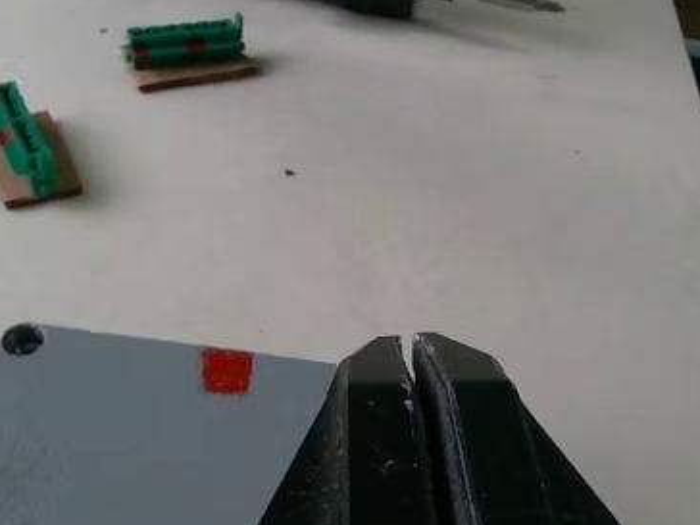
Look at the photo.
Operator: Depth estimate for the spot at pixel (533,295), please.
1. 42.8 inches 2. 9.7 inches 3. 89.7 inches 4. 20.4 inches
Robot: 2
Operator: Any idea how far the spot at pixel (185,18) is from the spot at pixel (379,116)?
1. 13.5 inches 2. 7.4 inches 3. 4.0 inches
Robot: 3
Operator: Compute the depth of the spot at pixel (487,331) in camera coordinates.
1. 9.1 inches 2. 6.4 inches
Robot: 1
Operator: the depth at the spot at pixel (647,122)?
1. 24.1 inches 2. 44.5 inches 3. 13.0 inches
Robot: 3
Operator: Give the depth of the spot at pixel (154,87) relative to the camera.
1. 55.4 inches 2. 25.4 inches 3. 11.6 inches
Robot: 3
